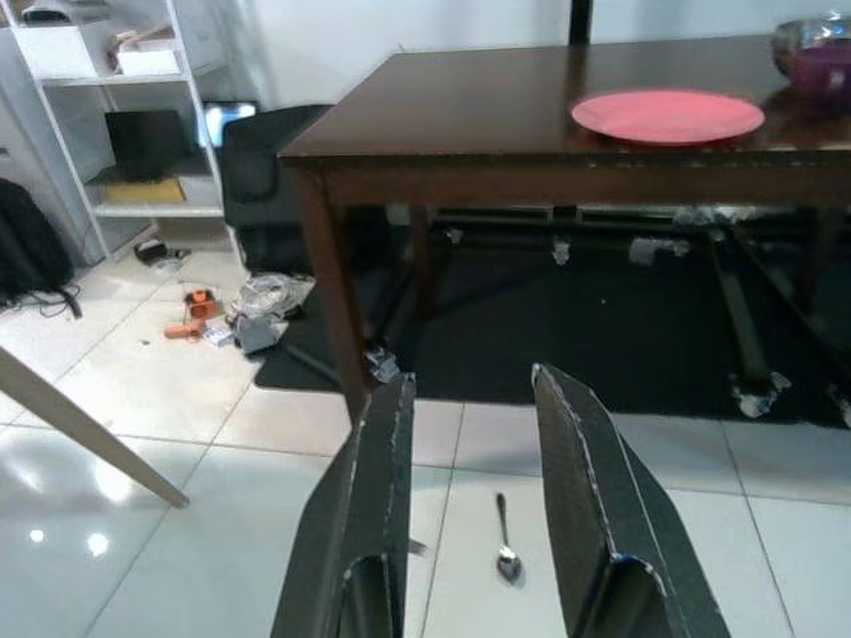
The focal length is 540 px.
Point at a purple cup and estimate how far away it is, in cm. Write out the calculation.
Pixel: (829, 73)
Edge pixels: (821, 47), (821, 106)
Size in the image = 106 − 47 = 59 px
Actual size ≈ 7.1 cm
Depth = focal length × actual size / size in the image = 540 × 7.1 / 59 = 65.0 cm
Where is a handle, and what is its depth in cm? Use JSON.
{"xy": [500, 497], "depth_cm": 95.8}
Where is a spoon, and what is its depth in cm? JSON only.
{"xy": [509, 565], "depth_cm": 84.1}
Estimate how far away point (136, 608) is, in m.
0.841
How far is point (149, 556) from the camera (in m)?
0.912
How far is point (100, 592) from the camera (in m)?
0.869
